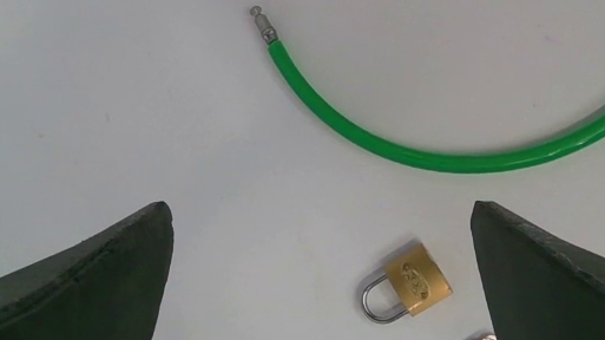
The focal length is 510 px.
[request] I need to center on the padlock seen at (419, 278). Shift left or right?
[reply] right
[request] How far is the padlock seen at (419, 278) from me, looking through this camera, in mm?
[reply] 327 mm
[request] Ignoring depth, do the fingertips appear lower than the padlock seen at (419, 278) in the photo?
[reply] no
